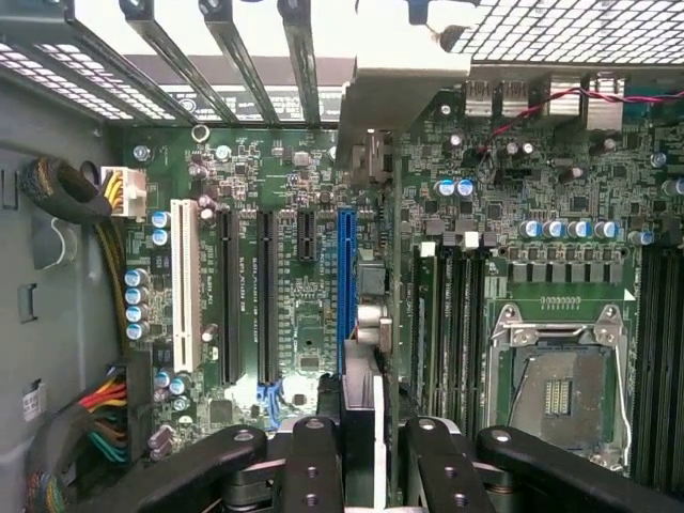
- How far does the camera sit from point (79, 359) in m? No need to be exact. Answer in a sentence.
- I'd say 0.19 meters.
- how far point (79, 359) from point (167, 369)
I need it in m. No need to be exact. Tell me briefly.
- Looks like 0.04 meters.
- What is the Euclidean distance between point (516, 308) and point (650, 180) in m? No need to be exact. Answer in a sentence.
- I'd say 0.10 meters.
